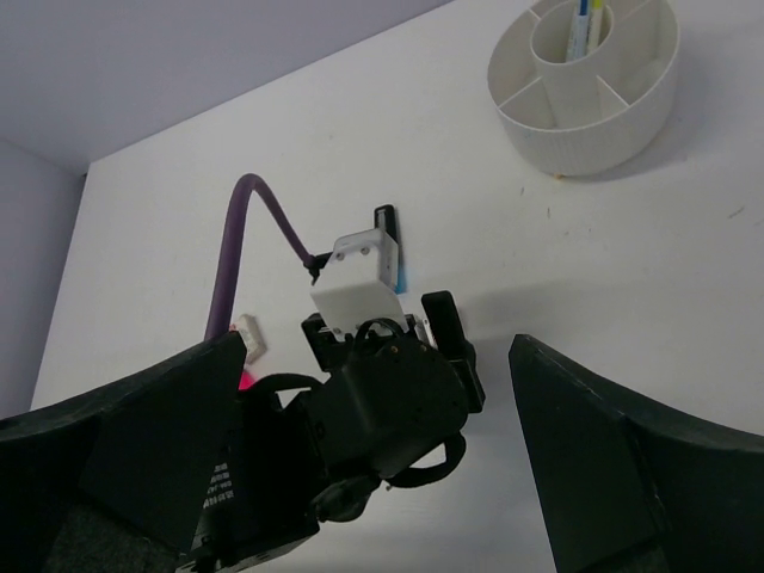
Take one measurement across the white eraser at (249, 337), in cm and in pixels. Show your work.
Physical size ≈ 5.8 cm
Opposite edges: (241, 315), (257, 359)
Apparent size = √((257 − 241)² + (359 − 315)²) = 47 px
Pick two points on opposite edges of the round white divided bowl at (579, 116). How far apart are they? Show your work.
Physical size ≈ 14.4 cm
Opposite edges: (490, 87), (675, 87)
Apparent size = 675 − 490 = 185 px
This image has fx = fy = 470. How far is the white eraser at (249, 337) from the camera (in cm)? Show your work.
Distance = focal length × physical size ÷ apparent size = 470 × 5.8 ÷ 47 = 58.0 cm
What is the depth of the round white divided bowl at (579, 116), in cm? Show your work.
Distance = focal length × physical size ÷ apparent size = 470 × 14.4 ÷ 185 = 36.6 cm
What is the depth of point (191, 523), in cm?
11.4
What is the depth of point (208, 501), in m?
0.202
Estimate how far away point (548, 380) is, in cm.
11.4
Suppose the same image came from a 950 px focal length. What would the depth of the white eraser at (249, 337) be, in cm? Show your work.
Distance = focal length × physical size ÷ apparent size = 950 × 5.8 ÷ 47 = 117.2 cm
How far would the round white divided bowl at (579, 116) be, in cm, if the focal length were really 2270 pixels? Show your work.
Distance = focal length × physical size ÷ apparent size = 2270 × 14.4 ÷ 185 = 176.7 cm
